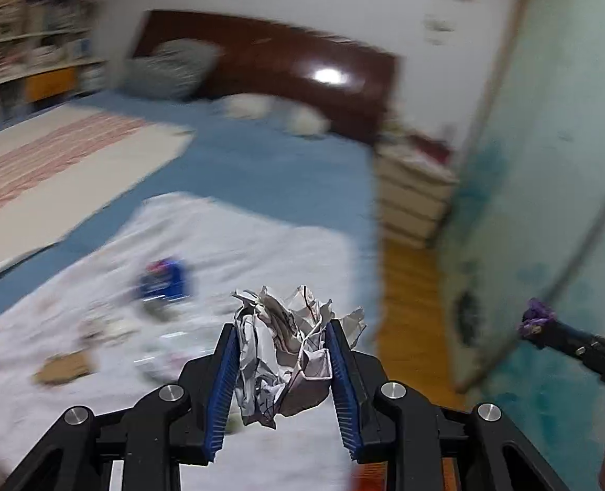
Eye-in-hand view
nearer the camera, the brown cardboard scrap at (63,368) or the white sheet at (281,260): the brown cardboard scrap
true distance the crumpled white paper ball at (281,360) to the brown cardboard scrap at (63,368): 15 inches
the spot at pixel (204,427) ↔ the spot at pixel (338,198) distance: 39 inches
depth at the crumpled white paper ball at (281,360): 4 inches
range to the spot at pixel (51,162): 30 inches
shallower of the crushed blue can at (165,279) and the spot at pixel (338,198): the crushed blue can at (165,279)
camera range to the spot at pixel (520,185): 47 inches
estimated 3D distance, the crushed blue can at (165,279) to the white sheet at (281,260): 10 inches
